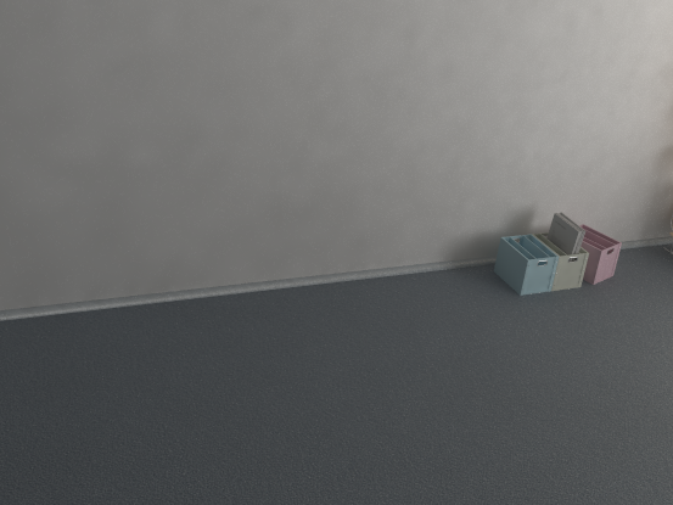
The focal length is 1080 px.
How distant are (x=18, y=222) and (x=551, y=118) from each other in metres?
2.48

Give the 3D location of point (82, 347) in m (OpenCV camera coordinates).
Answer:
(-0.98, 0.37, 4.35)

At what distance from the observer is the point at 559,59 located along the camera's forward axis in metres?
5.02

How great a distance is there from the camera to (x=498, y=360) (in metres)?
4.61

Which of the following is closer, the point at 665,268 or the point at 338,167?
the point at 338,167

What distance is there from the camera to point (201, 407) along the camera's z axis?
13.4 feet

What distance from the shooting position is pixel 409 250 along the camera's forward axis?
5.19m

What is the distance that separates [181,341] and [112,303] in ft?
1.24

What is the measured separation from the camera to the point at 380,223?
5.04 meters

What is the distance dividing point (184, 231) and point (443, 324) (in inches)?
47.4

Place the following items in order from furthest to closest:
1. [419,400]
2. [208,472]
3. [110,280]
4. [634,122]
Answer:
[634,122]
[110,280]
[419,400]
[208,472]

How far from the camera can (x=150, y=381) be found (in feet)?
13.8

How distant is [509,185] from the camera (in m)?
5.27

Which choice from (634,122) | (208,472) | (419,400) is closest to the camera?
(208,472)

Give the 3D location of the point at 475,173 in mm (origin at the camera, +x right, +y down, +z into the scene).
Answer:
(665, -380, 5138)

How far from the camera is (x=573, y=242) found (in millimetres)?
5188

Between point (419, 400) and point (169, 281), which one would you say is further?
point (169, 281)

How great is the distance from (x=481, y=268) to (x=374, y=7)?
1516mm

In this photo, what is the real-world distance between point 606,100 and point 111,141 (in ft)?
8.00

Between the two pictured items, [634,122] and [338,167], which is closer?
[338,167]

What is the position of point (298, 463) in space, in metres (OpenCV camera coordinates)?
(-0.13, 0.74, 3.86)

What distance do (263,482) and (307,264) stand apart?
1.44 metres

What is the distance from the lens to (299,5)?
4354 mm
